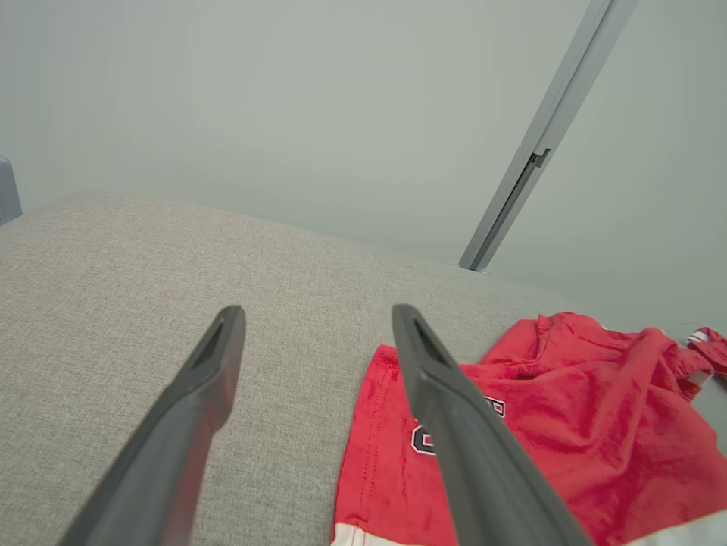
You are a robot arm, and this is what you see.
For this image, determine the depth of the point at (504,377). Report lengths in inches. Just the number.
11.1
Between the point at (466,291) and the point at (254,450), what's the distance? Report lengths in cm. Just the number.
30.9
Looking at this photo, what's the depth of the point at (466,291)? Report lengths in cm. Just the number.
44.1
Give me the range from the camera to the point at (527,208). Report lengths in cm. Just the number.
77.9
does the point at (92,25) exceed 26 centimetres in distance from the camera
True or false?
true
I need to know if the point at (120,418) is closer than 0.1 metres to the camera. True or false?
false
